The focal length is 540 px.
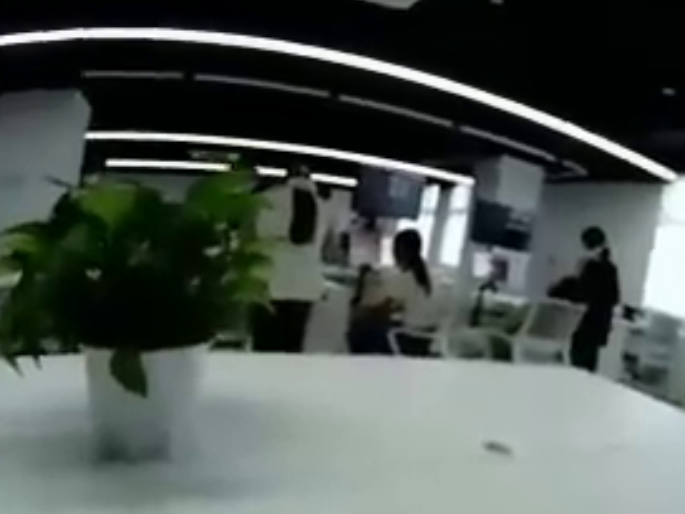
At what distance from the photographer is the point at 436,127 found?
624.7 centimetres

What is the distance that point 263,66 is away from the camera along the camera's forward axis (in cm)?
497.5

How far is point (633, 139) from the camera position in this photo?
187.34 inches

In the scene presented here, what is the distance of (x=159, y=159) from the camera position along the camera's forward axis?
21.738 ft

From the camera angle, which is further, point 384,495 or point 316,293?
point 316,293

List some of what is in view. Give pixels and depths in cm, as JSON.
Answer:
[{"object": "white table", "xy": [371, 497], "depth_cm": 51.0}, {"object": "white pot", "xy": [147, 411], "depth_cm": 55.5}]

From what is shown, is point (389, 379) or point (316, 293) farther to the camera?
point (316, 293)

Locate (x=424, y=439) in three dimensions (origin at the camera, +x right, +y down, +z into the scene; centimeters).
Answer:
(11.1, 25.2, 70.2)

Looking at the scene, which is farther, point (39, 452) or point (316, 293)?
point (316, 293)

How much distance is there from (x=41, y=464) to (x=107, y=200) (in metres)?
0.29

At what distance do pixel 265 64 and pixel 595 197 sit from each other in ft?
13.38

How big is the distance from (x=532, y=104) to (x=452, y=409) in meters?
4.24

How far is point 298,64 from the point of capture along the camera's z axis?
490.0 centimetres

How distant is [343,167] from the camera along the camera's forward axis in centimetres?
690.2

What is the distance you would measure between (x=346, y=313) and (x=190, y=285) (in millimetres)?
2925

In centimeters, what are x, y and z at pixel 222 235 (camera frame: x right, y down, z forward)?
(-13.2, -2.9, 58.2)

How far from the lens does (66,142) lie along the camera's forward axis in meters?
5.24

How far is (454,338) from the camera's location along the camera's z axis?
11.132ft
